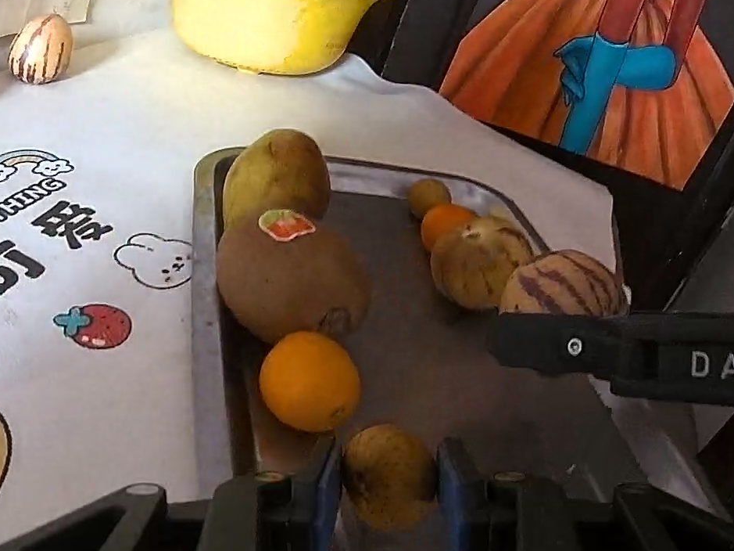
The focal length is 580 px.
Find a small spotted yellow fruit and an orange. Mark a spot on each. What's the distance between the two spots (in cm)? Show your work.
Small spotted yellow fruit: at (389, 478), depth ≈ 13.0 cm
Orange: at (309, 380), depth ≈ 18.5 cm
Gap in the image plane ≈ 3.0 cm
Depth gap = 18.5 - 13.0 = 5.5 cm
Total distance = √(gap in the image plane² + depth gap²) = √(3.0² + 5.5²) = 6.3 cm
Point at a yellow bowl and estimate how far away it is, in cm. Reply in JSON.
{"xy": [259, 12], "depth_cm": 41.2}
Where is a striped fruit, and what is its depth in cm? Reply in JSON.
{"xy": [41, 49], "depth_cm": 32.5}
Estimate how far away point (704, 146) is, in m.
1.02
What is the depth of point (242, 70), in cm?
47.4
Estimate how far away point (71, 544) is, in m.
0.07
